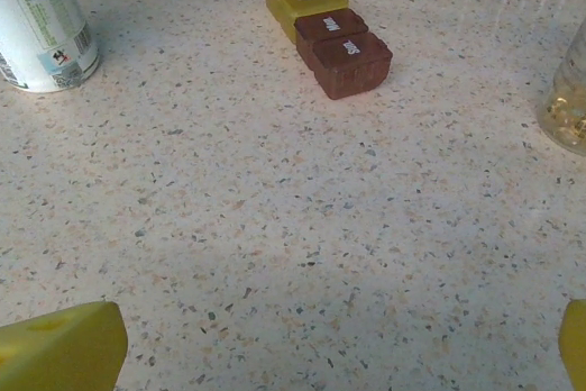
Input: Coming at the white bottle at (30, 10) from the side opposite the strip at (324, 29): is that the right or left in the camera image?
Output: Left
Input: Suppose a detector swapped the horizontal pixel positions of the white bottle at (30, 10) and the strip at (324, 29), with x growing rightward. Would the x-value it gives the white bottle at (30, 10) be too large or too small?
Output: Too large
